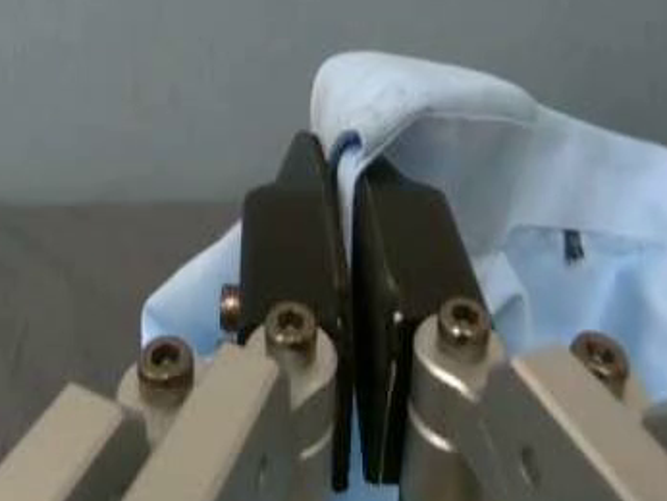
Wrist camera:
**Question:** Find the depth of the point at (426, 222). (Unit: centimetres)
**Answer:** 11.7 centimetres

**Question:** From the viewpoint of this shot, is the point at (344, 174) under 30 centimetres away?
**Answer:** yes

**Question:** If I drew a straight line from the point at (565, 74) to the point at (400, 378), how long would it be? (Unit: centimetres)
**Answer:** 42.3 centimetres

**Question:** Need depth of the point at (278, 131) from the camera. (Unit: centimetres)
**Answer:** 46.5 centimetres

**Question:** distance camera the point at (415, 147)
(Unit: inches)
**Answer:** 5.6 inches

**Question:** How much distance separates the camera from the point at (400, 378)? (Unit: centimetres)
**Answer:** 10.5 centimetres

